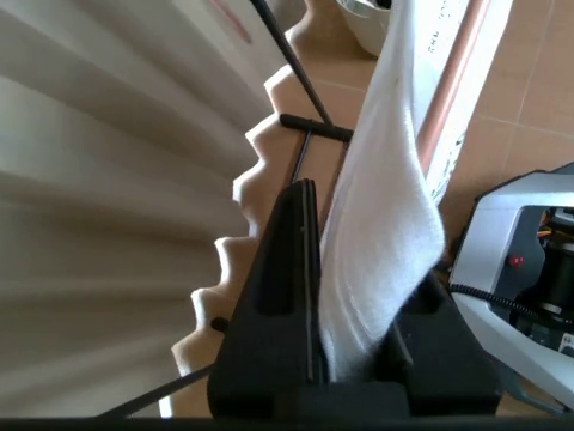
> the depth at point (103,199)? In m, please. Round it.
0.77
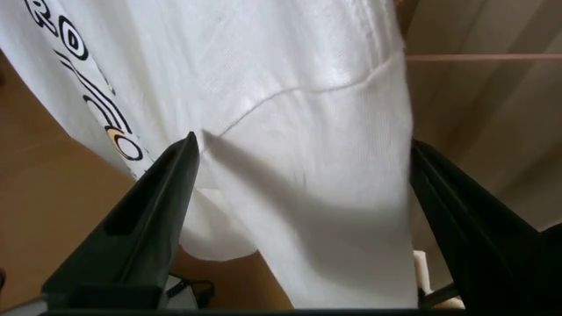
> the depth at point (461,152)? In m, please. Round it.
0.68
